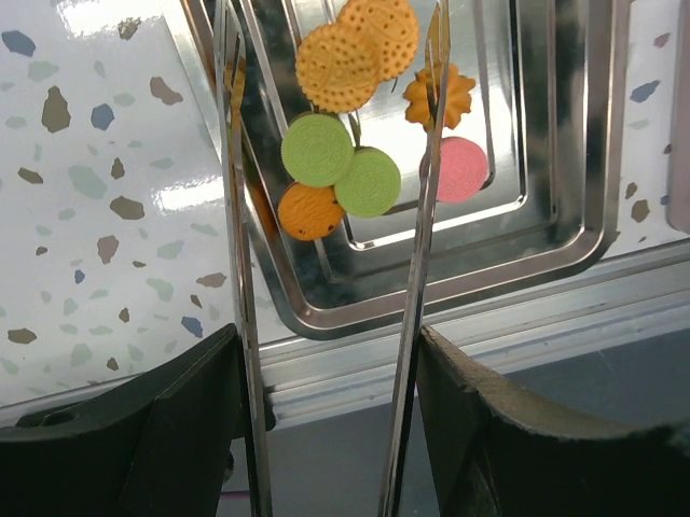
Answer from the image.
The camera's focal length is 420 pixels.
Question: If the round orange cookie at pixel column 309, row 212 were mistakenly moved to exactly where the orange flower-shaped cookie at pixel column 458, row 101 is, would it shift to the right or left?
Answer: right

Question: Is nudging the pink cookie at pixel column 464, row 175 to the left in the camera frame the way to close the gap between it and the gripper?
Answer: yes

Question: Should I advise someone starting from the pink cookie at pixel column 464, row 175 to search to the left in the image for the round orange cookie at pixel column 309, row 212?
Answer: yes

